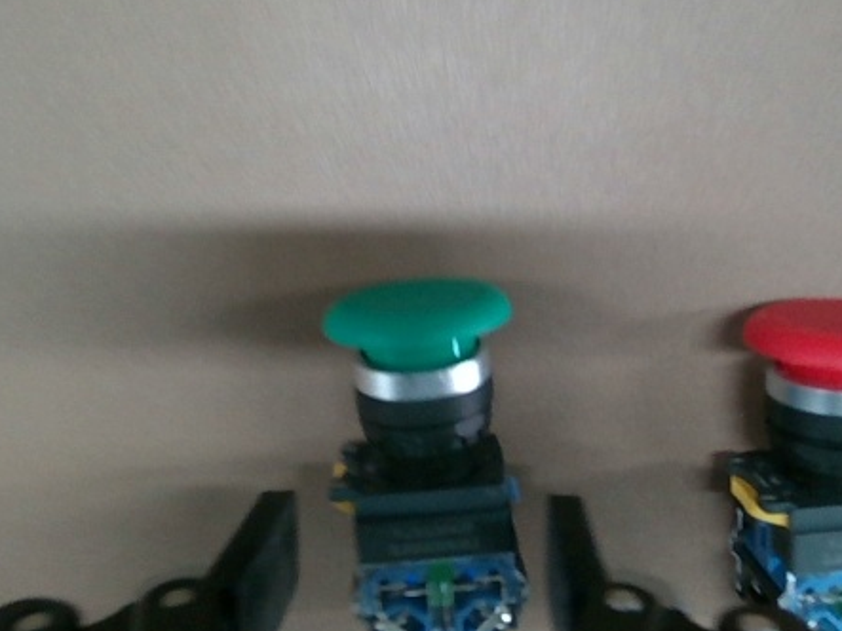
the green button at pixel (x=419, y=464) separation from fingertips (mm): 20
